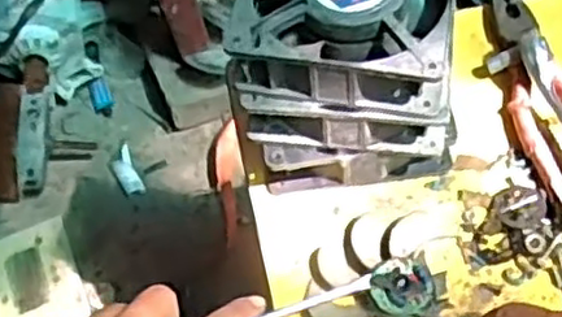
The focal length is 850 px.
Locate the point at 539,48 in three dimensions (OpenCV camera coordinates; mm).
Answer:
(169, -72, 543)

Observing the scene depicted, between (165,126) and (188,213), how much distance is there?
0.13 metres

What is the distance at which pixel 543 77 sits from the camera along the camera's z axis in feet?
1.78

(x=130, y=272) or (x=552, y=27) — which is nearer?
(x=552, y=27)

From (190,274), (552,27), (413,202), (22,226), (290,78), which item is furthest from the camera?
(22,226)

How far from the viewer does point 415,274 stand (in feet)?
1.60

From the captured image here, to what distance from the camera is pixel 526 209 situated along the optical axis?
518 millimetres

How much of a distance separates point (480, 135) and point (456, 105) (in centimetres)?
2.8

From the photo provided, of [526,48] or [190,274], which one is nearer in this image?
[526,48]

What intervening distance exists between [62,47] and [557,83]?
691 mm

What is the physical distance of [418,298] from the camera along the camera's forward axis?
47.8 cm

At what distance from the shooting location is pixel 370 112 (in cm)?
47.6

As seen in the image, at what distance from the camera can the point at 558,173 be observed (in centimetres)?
51.7

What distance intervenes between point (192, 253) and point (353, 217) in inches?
19.96

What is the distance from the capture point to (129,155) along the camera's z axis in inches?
43.02

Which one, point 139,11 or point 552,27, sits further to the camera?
point 139,11

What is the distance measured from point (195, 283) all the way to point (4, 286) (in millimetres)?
214

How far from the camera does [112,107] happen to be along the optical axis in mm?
1125

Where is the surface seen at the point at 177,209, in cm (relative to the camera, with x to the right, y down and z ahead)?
(-12.5, 6.3, 104.5)

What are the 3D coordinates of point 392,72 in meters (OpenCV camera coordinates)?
(0.059, -0.045, 0.443)

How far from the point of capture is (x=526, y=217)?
0.51 meters

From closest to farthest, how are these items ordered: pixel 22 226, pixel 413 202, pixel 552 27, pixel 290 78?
pixel 290 78 < pixel 413 202 < pixel 552 27 < pixel 22 226

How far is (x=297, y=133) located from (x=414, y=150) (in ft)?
0.23
